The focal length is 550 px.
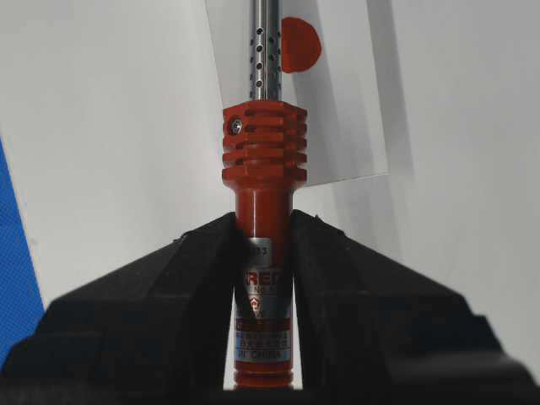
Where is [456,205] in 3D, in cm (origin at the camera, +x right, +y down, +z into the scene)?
(7.3, -0.2, 21.3)

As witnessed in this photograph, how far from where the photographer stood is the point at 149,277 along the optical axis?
96 mm

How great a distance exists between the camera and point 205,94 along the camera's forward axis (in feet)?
0.672

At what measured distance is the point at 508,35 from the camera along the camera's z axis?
206 mm

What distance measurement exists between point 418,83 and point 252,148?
0.090 m

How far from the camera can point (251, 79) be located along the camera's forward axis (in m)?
0.157

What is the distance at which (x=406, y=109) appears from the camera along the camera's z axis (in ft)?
0.682

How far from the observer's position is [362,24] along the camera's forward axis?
18.8 centimetres

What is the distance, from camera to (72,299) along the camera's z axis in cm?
8.3

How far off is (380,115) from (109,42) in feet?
0.335

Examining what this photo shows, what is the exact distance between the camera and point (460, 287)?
0.217 m

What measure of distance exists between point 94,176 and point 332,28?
10.3cm

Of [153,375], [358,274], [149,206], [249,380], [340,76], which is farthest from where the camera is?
[149,206]

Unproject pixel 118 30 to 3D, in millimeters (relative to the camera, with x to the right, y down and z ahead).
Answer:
(-54, -66, 201)

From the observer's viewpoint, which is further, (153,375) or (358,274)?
(358,274)

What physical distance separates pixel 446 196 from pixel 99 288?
157 mm

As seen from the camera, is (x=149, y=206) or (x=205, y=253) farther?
(x=149, y=206)

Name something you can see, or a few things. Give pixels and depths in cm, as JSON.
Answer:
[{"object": "iron", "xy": [261, 278], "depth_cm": 14.6}]
